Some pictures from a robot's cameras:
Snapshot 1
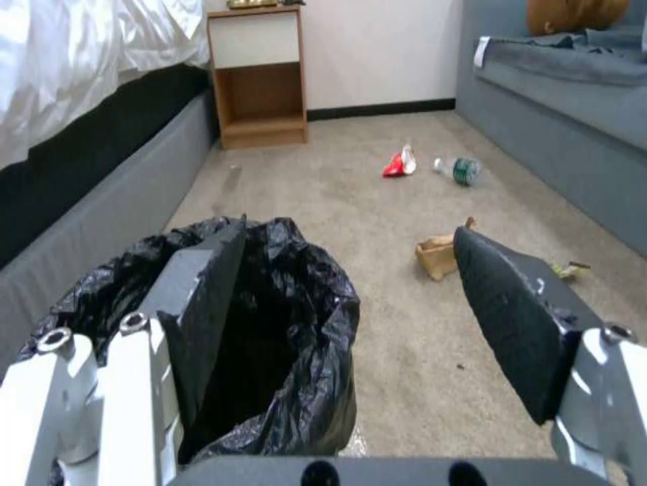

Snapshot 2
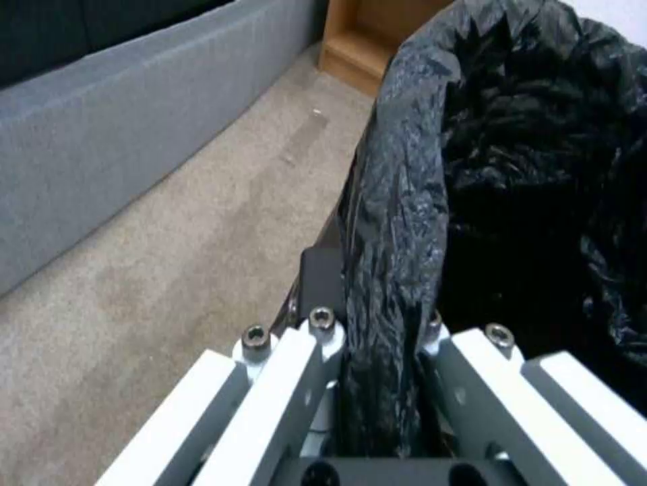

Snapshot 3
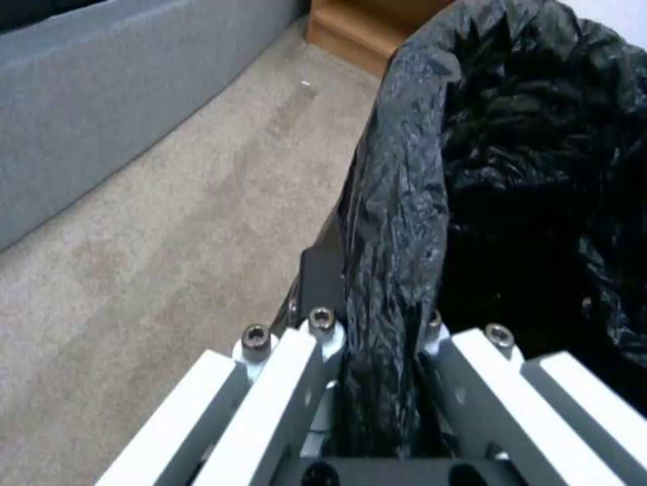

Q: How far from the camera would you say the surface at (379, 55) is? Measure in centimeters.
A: 95.1 cm
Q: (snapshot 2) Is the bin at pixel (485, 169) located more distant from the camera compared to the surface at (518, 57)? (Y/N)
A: Y
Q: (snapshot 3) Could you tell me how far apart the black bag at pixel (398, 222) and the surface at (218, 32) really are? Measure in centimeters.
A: 68.6 cm
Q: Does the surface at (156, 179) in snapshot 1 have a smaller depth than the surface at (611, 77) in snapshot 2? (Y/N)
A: N
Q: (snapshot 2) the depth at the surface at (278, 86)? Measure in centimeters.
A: 89.4 cm
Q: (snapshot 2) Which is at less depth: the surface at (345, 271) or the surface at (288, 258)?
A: the surface at (345, 271)
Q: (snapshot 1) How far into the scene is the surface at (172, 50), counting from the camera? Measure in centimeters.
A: 106.7 cm
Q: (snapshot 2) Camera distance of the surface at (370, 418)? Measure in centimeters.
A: 9.0 cm
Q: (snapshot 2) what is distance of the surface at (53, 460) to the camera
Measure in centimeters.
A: 34.6 cm
